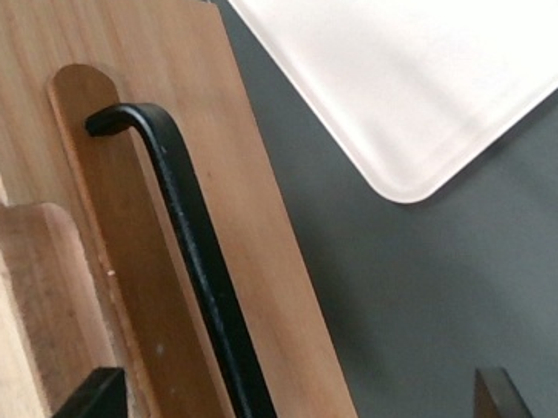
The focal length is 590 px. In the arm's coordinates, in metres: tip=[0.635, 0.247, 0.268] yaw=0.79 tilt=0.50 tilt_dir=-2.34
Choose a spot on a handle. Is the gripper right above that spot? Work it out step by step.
Handle: at (209, 298)
Where the gripper would land: (521, 199)
Error right in the image ≈ -0.033 m
Error up in the image ≈ 0.015 m (measured in the arm's xy plane; from this camera angle, the point appears below the landing spot)
Image right, in the arm's axes = (cos(yaw), sin(yaw)) = (cos(0.79), sin(0.79)) = (0.704, 0.710)
Image up, in the arm's axes = (-sin(yaw), cos(yaw)) = (-0.710, 0.704)
Move = error right * image right + error up * image up = -0.033 * (0.704, 0.710) + 0.015 * (-0.710, 0.704) = (-0.034, -0.013) m
Goal = tip + move = (0.635, 0.247) + (-0.034, -0.013) = (0.601, 0.234) m
Distance to move = sqrt((-0.034)^2 + (-0.013)^2) = 0.036 m
Lined up (within 0.02 m)? 0.036 >= 0.02, so no
